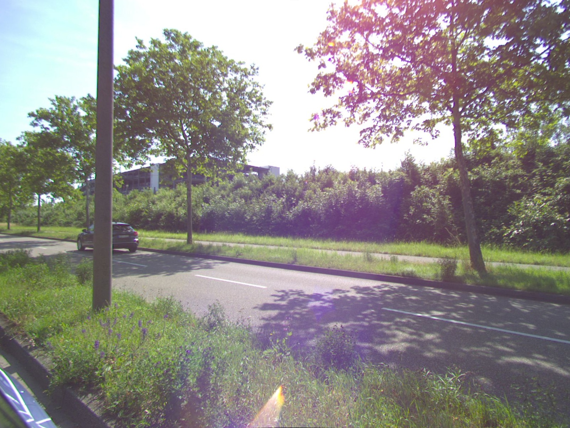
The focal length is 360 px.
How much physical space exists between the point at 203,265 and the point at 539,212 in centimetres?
1600

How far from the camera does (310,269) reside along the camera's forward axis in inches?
448

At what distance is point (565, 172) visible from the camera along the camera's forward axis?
794 inches

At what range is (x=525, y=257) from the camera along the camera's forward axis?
1389 centimetres

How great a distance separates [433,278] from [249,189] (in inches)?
1236

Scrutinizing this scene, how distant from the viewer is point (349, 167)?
99.1 ft

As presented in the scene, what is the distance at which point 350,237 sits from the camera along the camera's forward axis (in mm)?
24447

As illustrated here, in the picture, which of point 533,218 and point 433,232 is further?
point 433,232

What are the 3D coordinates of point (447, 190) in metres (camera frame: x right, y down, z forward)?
(10.82, -1.51, 23.34)

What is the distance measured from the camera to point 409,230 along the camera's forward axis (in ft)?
72.8

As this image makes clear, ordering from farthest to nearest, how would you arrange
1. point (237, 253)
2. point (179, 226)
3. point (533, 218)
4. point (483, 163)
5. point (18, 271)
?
point (179, 226) → point (483, 163) → point (533, 218) → point (237, 253) → point (18, 271)

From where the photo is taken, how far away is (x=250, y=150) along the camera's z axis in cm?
2143

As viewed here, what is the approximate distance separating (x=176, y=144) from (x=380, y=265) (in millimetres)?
13849

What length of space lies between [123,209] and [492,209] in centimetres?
5340

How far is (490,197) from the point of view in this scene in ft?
70.1

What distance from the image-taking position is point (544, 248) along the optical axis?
16.5 m

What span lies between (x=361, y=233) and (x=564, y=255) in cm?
1093

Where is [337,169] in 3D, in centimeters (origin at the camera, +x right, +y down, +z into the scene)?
(508, -419, 3403)

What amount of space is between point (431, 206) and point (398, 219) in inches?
93.6

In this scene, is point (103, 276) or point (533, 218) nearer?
point (103, 276)

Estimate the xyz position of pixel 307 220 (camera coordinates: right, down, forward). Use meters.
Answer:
(1.80, 0.52, 27.81)

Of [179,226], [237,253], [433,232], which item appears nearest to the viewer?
[237,253]

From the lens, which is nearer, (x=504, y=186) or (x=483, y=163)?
(x=504, y=186)
